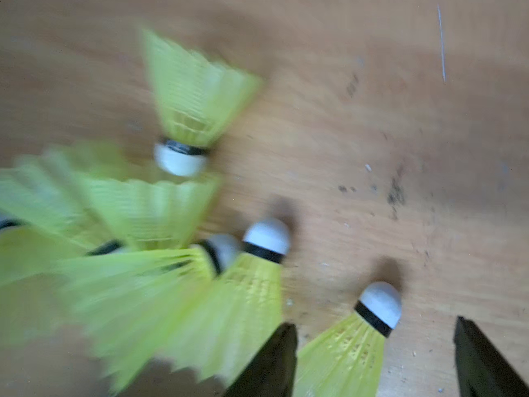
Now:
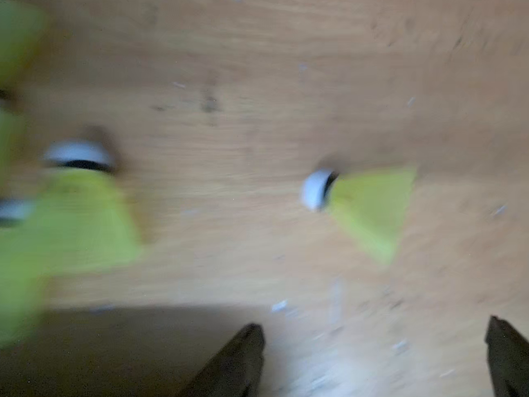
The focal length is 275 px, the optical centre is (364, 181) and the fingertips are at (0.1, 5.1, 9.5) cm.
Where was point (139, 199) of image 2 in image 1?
[305, 285]
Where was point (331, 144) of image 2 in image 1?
[523, 270]
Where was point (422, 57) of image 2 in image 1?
out of view
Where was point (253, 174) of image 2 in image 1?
[428, 285]
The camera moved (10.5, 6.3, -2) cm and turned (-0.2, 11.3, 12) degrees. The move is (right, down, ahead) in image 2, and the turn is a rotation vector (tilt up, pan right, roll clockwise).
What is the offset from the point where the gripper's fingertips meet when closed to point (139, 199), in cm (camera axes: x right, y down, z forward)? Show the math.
Match in image 1: (305, 285)
Lens distortion: small
With the camera's turn undone = (305, 285) rotated by (0.2, -11.3, -12) degrees = (270, 306)
Disparity in x = 270 - 139 = 131 px
Pixels from centre = 270 - 364 = -94 px
Depth = (focal length · move right - pixels from centre · move ahead) / disparity = (275 · 10.5 - (-94) · (-2)) / 131 = (2887.5 - 188) / 131 = 2699.5 / 131 = 20.6 cm
Right of the camera ≈ -17.0 cm
Down from the camera ≈ 1.2 cm
From the fingertips = (right, down, depth) - fingertips = (-17.0, 1.2, 20.6) - (0.1, 5.1, 9.5) = (-17.1, -3.9, 11.1) cm
Is that point where the fingertips would close? no
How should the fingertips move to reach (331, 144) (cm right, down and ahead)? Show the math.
Match in image 1: (523, 270)
Lens distortion: small
With the camera's turn undone = (523, 270) rotated by (0.2, -11.3, -12) degrees = (471, 234)
Disparity in x = 471 - 331 = 140 px
Pixels from centre = 471 - 364 = 107 px
Depth = (focal length · move right - pixels from centre · move ahead) / disparity = (275 · 10.5 - 107 · (-2)) / 140 = (2887.5 - (-214)) / 140 = 3101.5 / 140 = 22.2 cm
Right of the camera ≈ -2.7 cm
Down from the camera ≈ -2.8 cm
From the fingertips = (right, down, depth) - fingertips = (-2.7, -2.8, 22.2) - (0.1, 5.1, 9.5) = (-2.8, -7.9, 12.7) cm
Is that point where the fingertips would close? no
